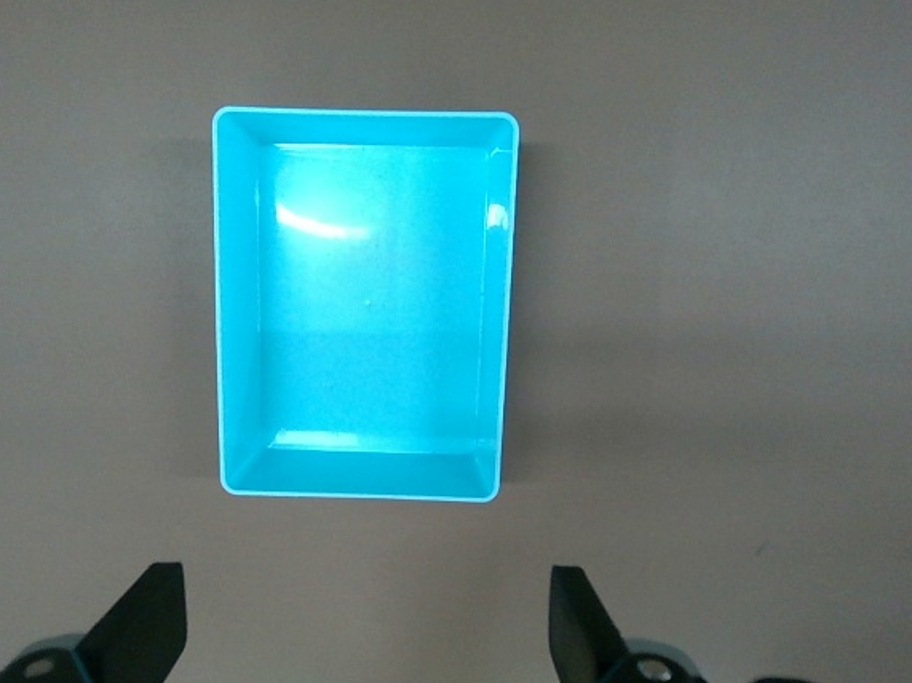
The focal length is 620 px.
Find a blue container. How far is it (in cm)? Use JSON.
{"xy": [363, 221], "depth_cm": 59.6}
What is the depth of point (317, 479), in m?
0.565
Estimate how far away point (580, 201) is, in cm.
59.1
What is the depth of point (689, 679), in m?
0.104
